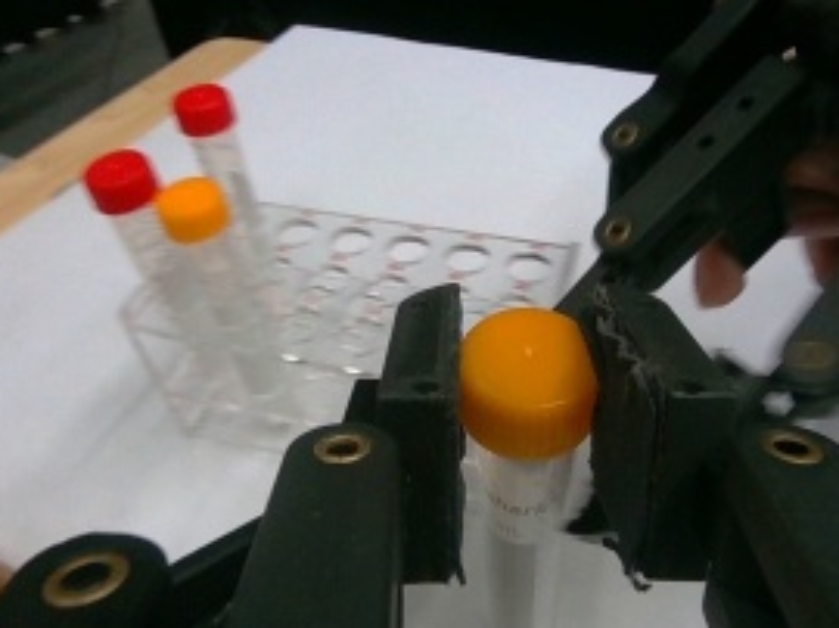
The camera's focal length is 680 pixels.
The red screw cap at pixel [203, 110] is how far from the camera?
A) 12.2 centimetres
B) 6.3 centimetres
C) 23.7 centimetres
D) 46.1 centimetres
C)
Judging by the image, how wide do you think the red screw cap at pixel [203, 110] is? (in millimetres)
19 millimetres
